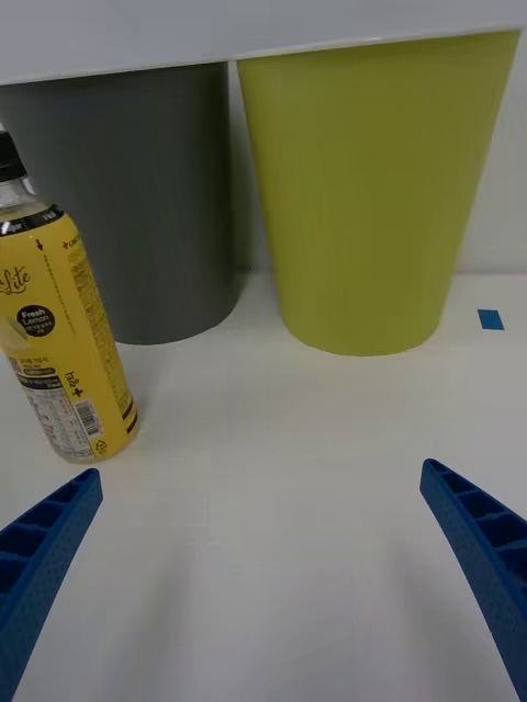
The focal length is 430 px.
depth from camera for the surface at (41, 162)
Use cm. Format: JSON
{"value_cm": 31.9}
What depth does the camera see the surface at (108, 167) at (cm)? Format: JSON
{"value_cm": 31.5}
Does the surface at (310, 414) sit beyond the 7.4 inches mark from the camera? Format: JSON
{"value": true}
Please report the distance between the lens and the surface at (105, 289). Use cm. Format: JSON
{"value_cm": 38.8}
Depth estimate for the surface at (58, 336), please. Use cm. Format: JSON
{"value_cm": 24.3}
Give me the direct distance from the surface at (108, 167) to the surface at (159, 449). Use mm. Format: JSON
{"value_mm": 210}
